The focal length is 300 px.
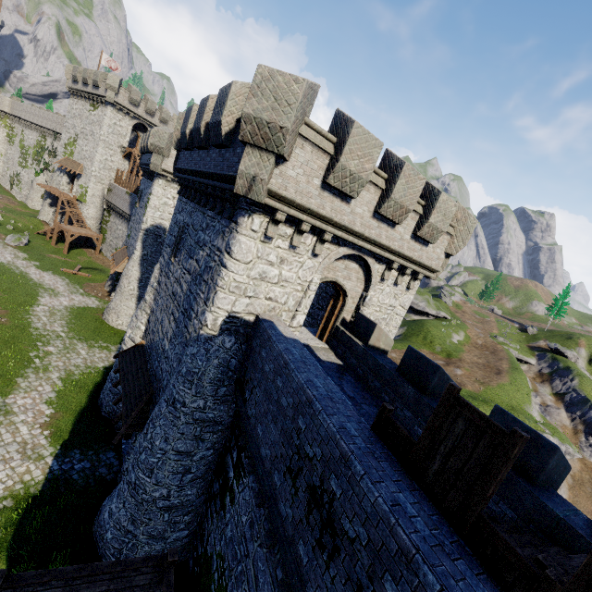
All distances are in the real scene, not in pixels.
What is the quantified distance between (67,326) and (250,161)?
2409 cm

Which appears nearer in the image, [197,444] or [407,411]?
[407,411]

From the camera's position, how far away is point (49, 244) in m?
39.1

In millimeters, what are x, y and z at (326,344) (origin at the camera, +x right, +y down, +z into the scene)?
(1323, 2137, 13023)

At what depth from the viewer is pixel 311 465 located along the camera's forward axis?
5680 mm

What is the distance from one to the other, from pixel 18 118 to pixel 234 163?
73.2 metres

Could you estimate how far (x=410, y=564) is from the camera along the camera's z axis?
3.60 metres

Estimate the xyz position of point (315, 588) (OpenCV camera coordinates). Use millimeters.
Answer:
(322, 4744, 4797)

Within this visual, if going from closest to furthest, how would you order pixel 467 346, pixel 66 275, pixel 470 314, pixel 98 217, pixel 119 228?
pixel 66 275, pixel 119 228, pixel 98 217, pixel 467 346, pixel 470 314

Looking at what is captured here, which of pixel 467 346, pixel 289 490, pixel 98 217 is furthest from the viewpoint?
pixel 467 346

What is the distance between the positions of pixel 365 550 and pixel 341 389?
17.4 ft

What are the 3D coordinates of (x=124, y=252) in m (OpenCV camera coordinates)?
(-17.03, -4.27, 29.38)

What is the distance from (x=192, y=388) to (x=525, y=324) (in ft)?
260

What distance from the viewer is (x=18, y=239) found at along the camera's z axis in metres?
35.3

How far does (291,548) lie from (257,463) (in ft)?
7.80

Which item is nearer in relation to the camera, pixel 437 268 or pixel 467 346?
pixel 437 268

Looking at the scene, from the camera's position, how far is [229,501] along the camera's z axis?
9.53 metres

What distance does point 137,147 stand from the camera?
45.9 metres

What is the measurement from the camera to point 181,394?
382 inches

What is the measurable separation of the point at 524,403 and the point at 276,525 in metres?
43.5

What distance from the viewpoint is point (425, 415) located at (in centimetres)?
823

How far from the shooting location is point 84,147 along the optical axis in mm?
42125

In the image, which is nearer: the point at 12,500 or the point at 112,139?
the point at 12,500
